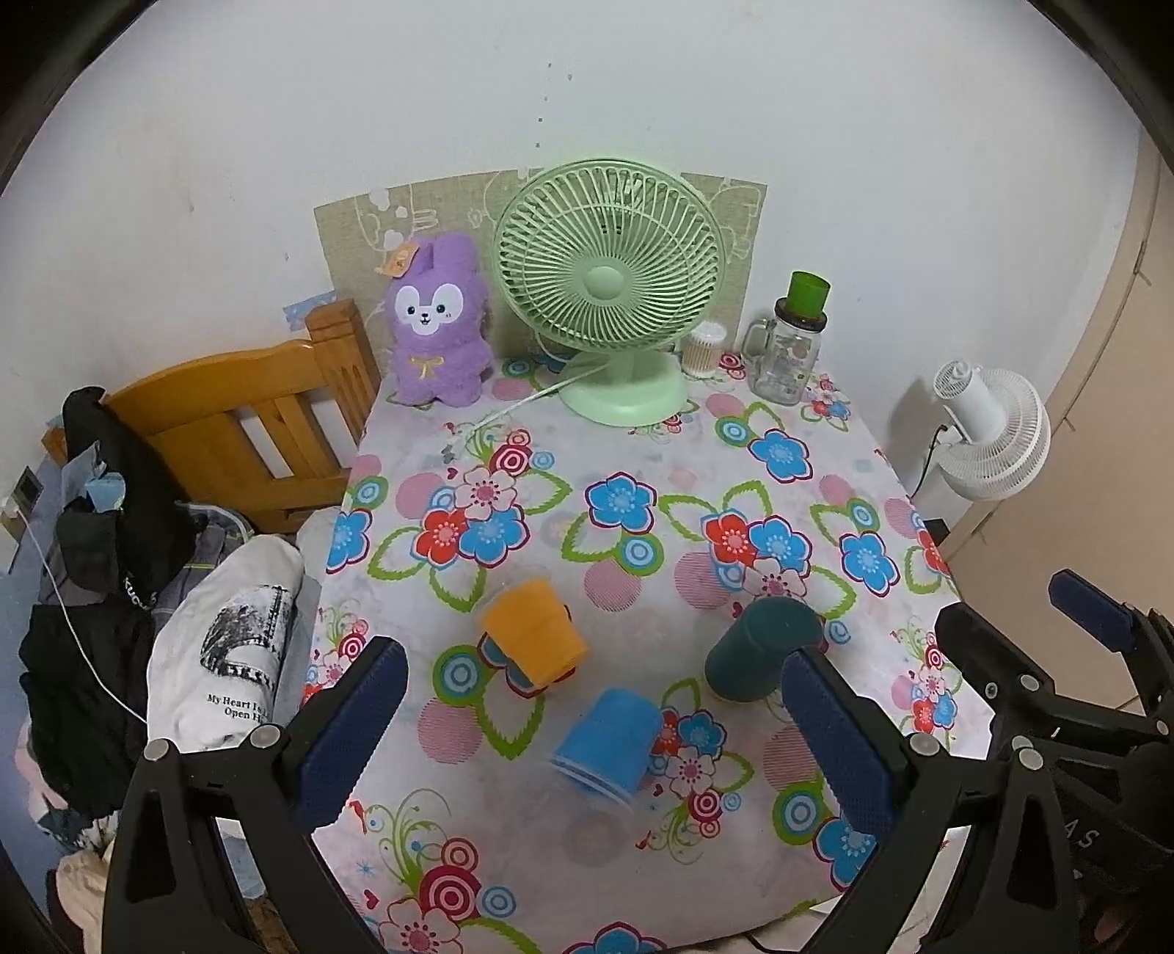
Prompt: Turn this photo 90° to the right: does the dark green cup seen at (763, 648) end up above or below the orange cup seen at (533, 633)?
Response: Below.

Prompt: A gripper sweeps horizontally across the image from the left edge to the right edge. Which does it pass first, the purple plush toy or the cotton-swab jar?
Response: The purple plush toy.

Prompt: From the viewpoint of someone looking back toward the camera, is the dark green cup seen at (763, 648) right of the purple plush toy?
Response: No.

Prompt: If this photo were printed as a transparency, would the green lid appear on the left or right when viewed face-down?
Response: Left.

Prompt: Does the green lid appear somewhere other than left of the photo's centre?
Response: Yes.

